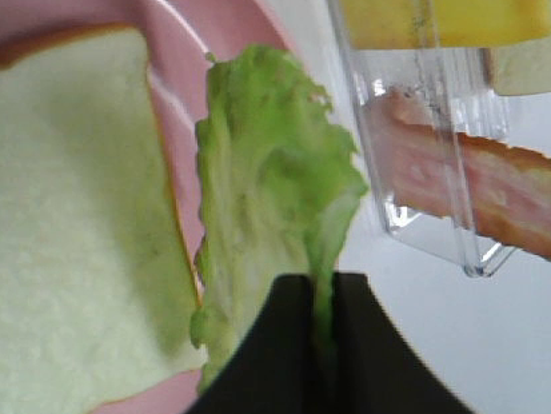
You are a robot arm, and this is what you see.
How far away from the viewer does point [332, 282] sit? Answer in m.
0.112 m or so.
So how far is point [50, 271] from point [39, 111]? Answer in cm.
~4.0 cm
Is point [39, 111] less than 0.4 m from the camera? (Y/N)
Y.
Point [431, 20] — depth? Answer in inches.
8.9 in.
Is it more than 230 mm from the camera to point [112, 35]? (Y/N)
N.
